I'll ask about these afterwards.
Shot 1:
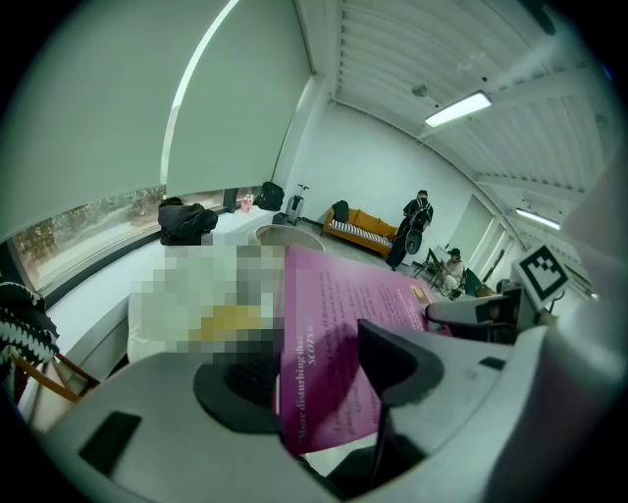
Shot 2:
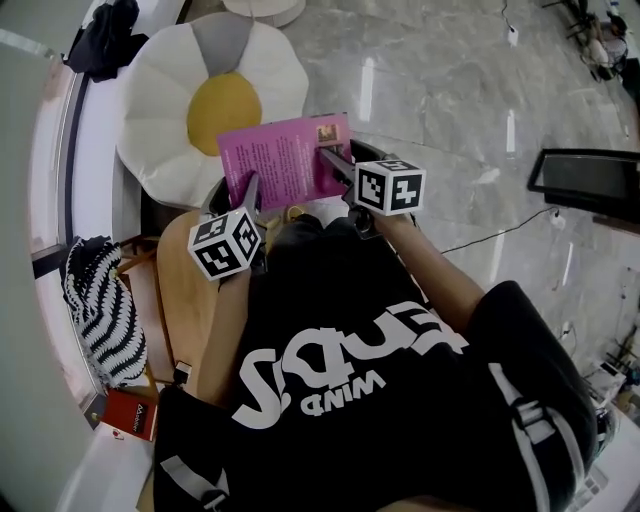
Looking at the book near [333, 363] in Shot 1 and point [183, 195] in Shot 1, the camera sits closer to the book near [333, 363] in Shot 1.
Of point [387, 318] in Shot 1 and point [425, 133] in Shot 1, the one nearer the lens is point [387, 318] in Shot 1.
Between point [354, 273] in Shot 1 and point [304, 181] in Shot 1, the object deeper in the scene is point [304, 181] in Shot 1.
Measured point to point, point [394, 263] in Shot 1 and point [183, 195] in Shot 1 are 321.5 cm apart.
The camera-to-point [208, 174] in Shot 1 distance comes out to 86.1 cm.
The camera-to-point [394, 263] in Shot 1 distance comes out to 275.1 cm.
